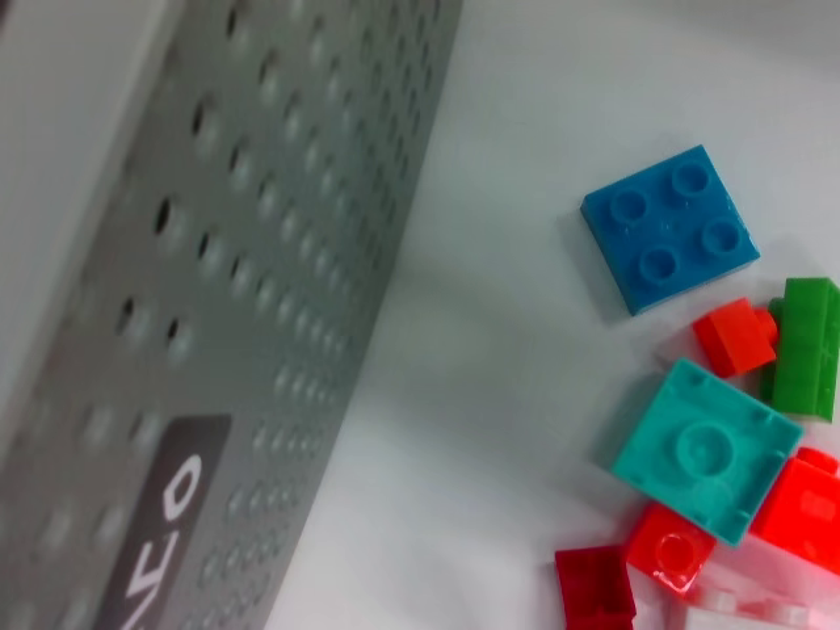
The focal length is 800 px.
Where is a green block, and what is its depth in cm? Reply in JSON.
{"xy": [805, 348], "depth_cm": 18.0}
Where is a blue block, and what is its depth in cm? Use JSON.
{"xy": [670, 226], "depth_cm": 19.0}
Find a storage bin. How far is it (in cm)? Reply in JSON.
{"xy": [236, 261], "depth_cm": 9.4}
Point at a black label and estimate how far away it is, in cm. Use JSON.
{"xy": [164, 530], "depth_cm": 9.9}
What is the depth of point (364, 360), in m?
0.192
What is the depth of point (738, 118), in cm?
20.2
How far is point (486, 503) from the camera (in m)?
0.193
